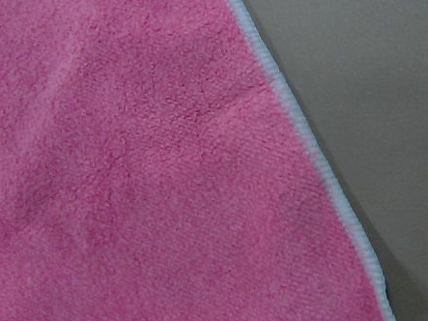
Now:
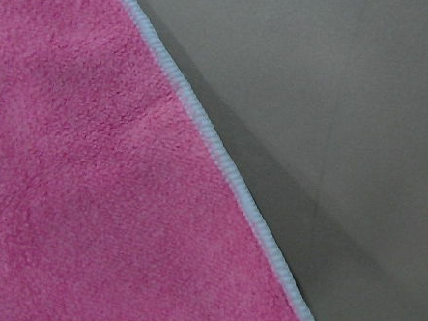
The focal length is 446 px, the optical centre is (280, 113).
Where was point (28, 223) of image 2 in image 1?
[109, 203]
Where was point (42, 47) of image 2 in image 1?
[137, 29]
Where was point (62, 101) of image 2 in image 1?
[151, 83]
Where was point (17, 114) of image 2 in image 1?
[107, 93]
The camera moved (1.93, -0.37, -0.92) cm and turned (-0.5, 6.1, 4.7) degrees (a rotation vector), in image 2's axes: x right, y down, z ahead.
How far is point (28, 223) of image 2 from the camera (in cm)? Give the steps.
Match in image 1: (109, 203)
Lens distortion: small
Corrected for the turn = (109, 203) rotated by (0.5, -6.1, -4.7) degrees = (61, 219)
Shift in x = 61 - 28 = 33 px
Pixels from centre = 61 - 280 = -219 px
Depth = (focal length * move right - pixels from centre * move ahead) / shift = (446 * 1.93 - (-219) * (-0.92)) / 33 = (860.78 - 201.48) / 33 = 659.3 / 33 = 20.0 cm
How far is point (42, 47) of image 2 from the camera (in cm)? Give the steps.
Match in image 1: (137, 29)
Lens distortion: small
Corrected for the turn = (137, 29) rotated by (0.5, -6.1, -4.7) degrees = (75, 36)
Shift in x = 75 - 42 = 33 px
Pixels from centre = 75 - 280 = -205 px
Depth = (focal length * move right - pixels from centre * move ahead) / shift = (446 * 1.93 - (-205) * (-0.92)) / 33 = (860.78 - 188.6) / 33 = 672.18 / 33 = 20.4 cm
